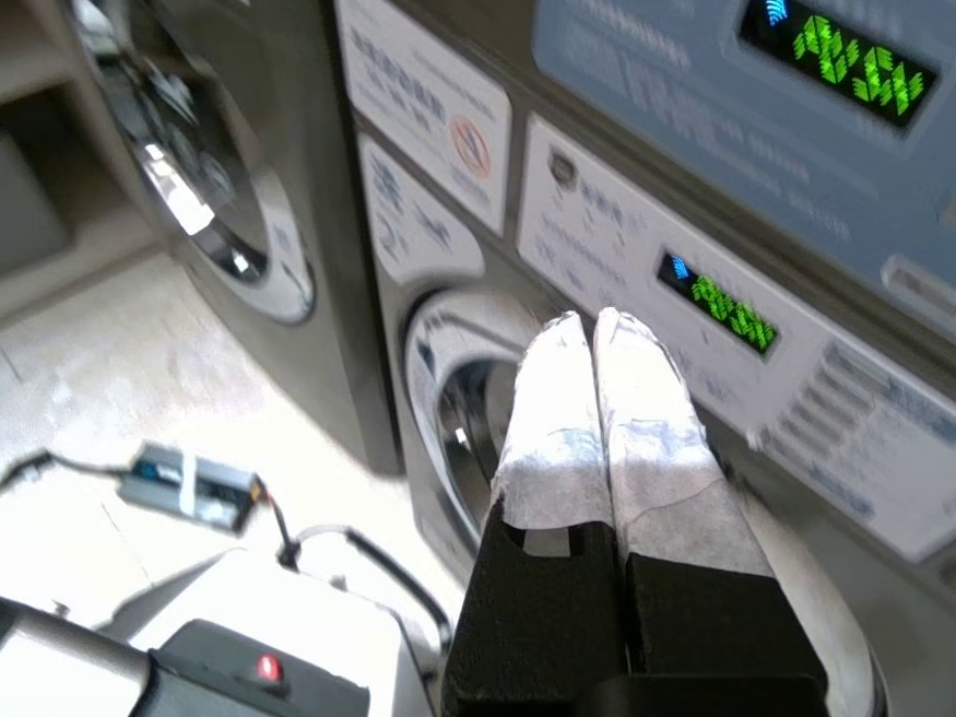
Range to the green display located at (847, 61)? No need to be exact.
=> 0.23 m
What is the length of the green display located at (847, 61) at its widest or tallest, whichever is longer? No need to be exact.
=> 0.07 m
